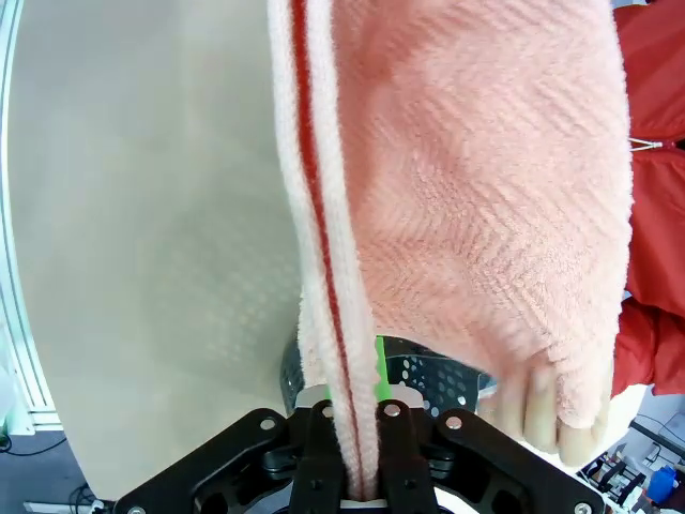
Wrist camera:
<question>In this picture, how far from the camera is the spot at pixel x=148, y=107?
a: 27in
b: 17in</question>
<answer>b</answer>
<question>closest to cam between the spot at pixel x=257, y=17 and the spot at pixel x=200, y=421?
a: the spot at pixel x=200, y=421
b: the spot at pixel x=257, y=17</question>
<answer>b</answer>
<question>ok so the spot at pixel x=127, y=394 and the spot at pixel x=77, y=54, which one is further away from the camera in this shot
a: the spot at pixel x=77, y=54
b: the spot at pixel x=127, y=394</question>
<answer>b</answer>
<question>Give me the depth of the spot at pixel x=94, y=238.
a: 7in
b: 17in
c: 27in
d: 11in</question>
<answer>b</answer>
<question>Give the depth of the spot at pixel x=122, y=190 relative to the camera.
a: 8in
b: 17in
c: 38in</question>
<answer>b</answer>
